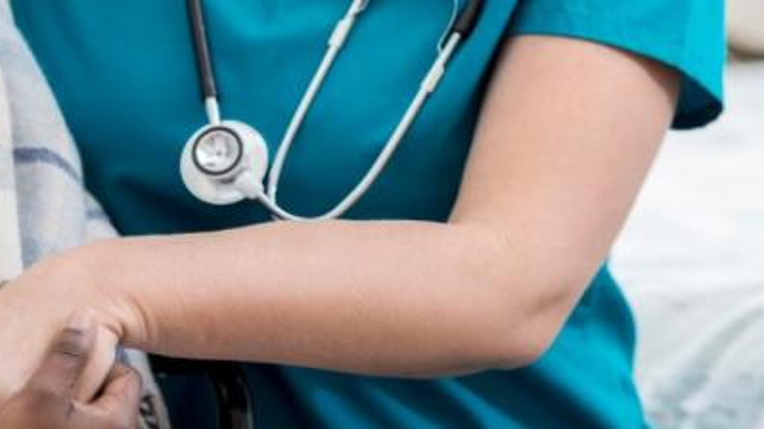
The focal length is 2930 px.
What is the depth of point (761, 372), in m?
1.942
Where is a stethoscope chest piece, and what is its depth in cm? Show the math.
Position in the image: (224, 163)
Edges: (182, 180), (265, 146)
Size in pixels = √((265 − 182)² + (180 − 146)²) = 90 px
Actual size ≈ 4.5 cm
Depth = focal length × actual size / size in pixels = 2930 × 4.5 / 90 = 146.5 cm
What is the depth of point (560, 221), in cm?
143.5
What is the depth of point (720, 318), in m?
2.021
